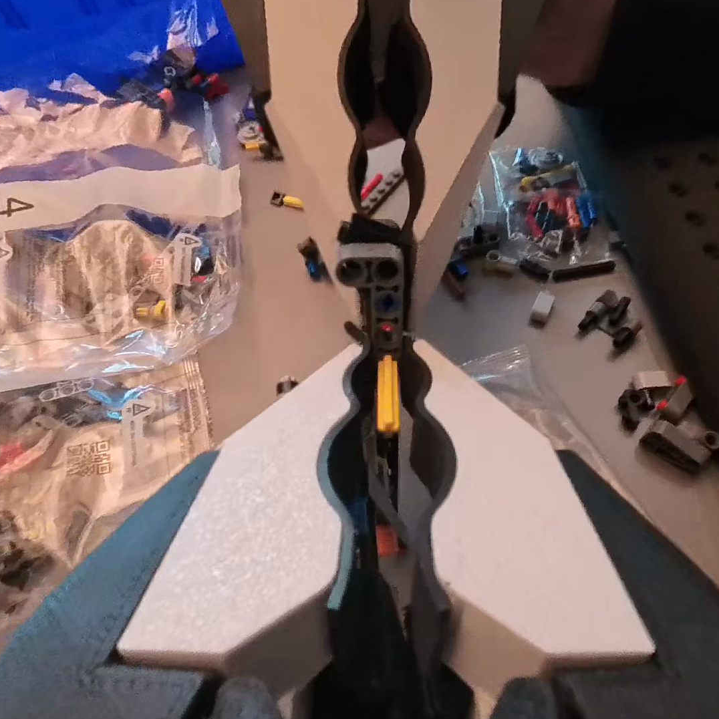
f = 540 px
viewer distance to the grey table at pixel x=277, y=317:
283 millimetres
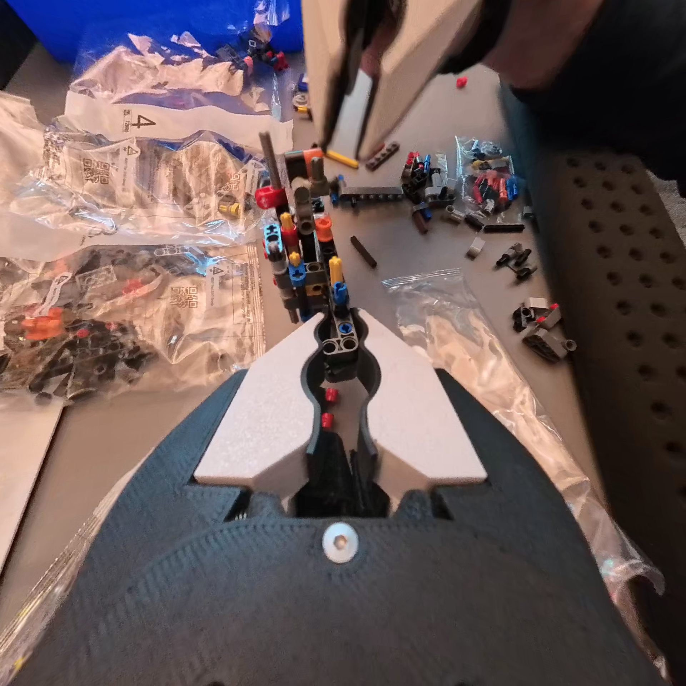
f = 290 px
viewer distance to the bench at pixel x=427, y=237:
230 millimetres
